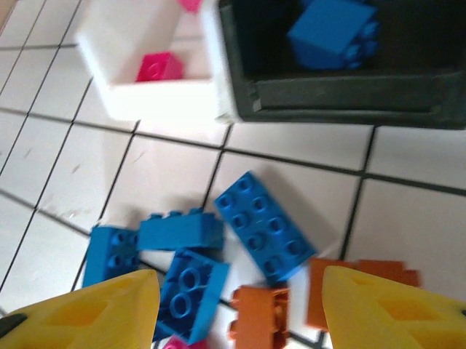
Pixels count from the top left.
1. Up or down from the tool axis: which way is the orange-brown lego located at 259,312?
Down.
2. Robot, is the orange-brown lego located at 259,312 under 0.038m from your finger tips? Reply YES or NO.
NO.
